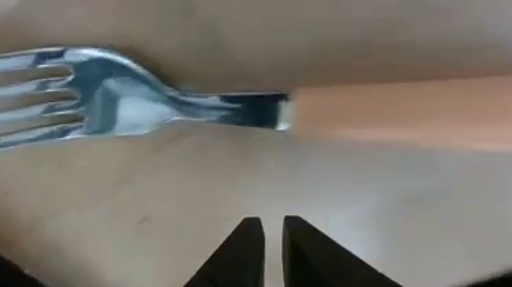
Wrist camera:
Vertical fingertip aim correction toward the fork at pixel (233, 109) (wrist cam): up
